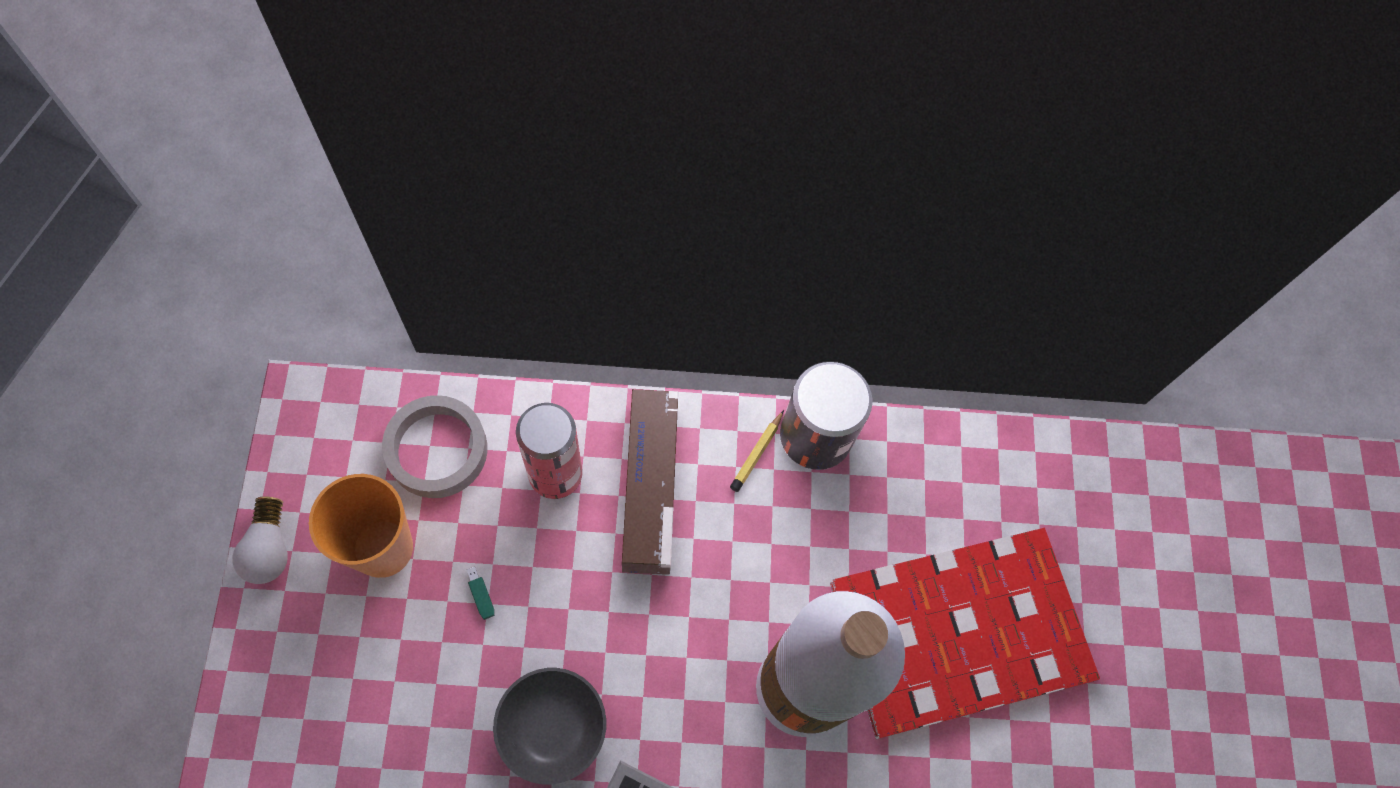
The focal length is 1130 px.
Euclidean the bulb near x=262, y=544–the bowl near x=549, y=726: 31.0cm.
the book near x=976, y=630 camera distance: 106.8cm.
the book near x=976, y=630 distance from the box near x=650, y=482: 33.8cm.
